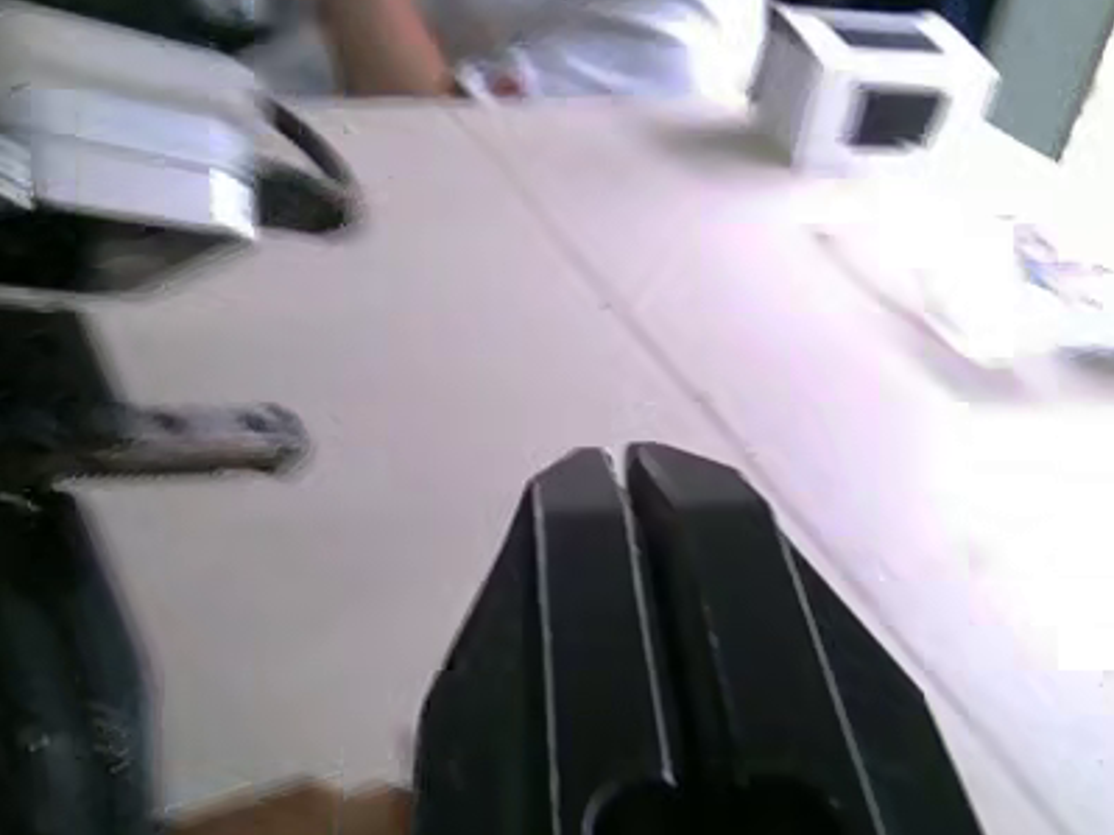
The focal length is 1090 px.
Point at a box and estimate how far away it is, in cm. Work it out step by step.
Position in the image: (861, 90)
Edge pixels: (755, 87), (989, 100)
Size in pixels = √((989 - 755)² + (100 - 87)²) = 234 px
Physical size ≈ 13.3 cm
Depth = focal length · physical size / size in pixels = 1090 · 13.3 / 234 = 62.0 cm
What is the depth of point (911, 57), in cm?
59.6
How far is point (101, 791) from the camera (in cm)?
15.1
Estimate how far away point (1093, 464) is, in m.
0.42
